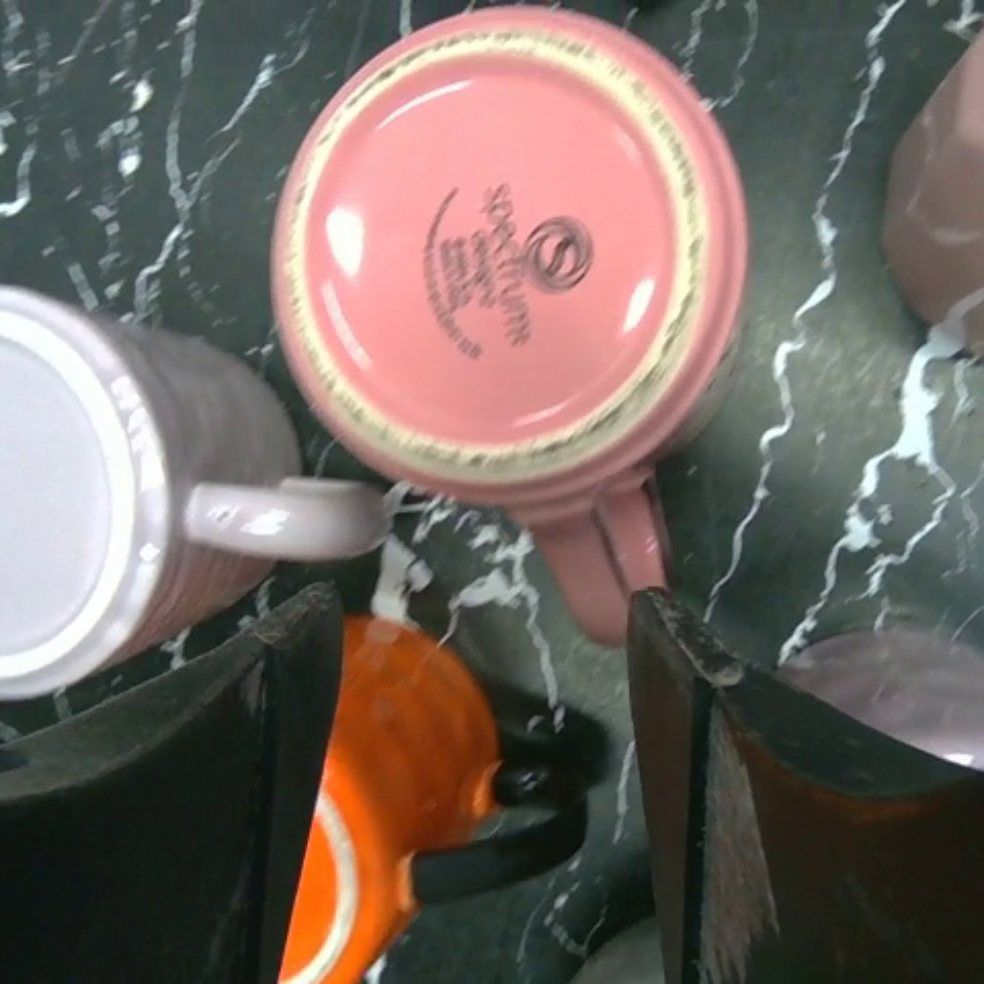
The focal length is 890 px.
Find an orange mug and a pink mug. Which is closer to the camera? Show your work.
Orange mug: pixel (419, 780), depth ~ 22.2 cm
Pink mug: pixel (509, 244), depth ~ 15.3 cm
Comparison: 15.3 < 22.2
Closer: pink mug
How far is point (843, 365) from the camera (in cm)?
24.7
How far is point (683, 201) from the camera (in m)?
0.14
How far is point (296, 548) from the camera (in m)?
0.22
